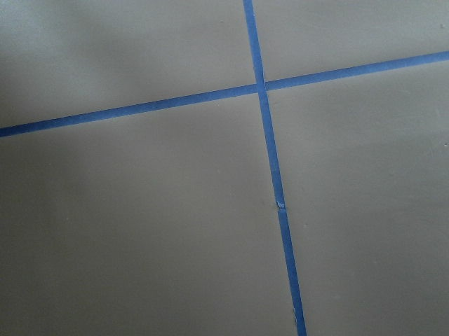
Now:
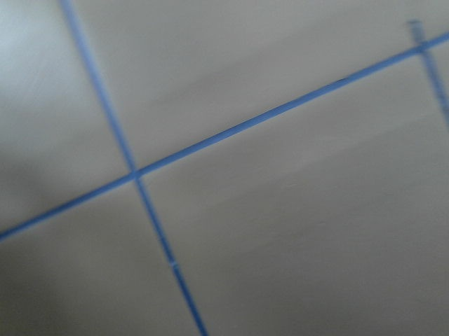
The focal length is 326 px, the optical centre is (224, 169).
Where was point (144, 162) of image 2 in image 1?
[277, 74]
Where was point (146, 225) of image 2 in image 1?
[260, 151]
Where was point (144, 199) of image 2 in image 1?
[266, 118]
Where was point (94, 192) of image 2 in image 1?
[206, 96]
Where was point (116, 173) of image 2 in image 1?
[240, 80]
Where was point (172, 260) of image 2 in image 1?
[282, 200]
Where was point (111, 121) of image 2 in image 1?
[251, 15]
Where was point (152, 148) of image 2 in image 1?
[292, 60]
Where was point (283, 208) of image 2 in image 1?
[429, 169]
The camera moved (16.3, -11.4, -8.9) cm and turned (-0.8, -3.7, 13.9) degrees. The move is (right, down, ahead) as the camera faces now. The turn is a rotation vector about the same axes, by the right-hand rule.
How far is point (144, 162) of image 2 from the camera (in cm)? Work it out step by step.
Same point in image 1: (277, 74)
Lens distortion: small
Corrected for the turn = (277, 74) rotated by (0.8, 3.7, -13.9) degrees = (273, 55)
Parallax in x = 273 - 144 = 129 px
Pixels from centre = 273 - 224 = 49 px
Depth = (focal length * move right - pixels from centre * move ahead) / parallax = (326 * 16.3 - 49 * (-8.9)) / 129 = (5313.8 - (-436.1)) / 129 = 5749.9 / 129 = 44.6 cm
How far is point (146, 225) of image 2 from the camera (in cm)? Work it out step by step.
Same point in image 1: (260, 151)
Lens distortion: small
Corrected for the turn = (260, 151) rotated by (0.8, 3.7, -13.9) degrees = (275, 136)
Parallax in x = 275 - 146 = 129 px
Pixels from centre = 275 - 224 = 51 px
Depth = (focal length * move right - pixels from centre * move ahead) / parallax = (326 * 16.3 - 51 * (-8.9)) / 129 = (5313.8 - (-453.9)) / 129 = 5767.7 / 129 = 44.7 cm
